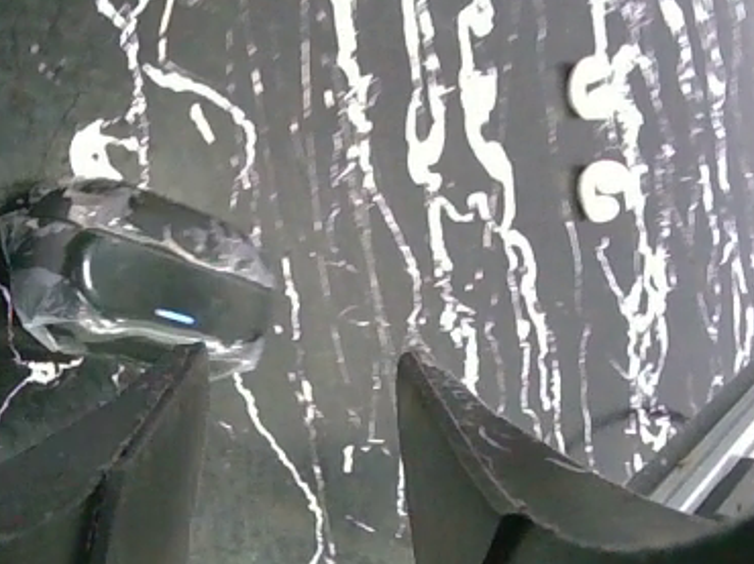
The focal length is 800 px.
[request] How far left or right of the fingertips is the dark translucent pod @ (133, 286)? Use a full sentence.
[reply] Centering the tool tip on the dark translucent pod @ (133, 286) calls for a sideways translation of 4 centimeters left.
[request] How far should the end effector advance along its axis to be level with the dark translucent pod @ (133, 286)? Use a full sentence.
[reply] The remaining forward travel before the fingers are even with the dark translucent pod @ (133, 286) is 2 centimeters.
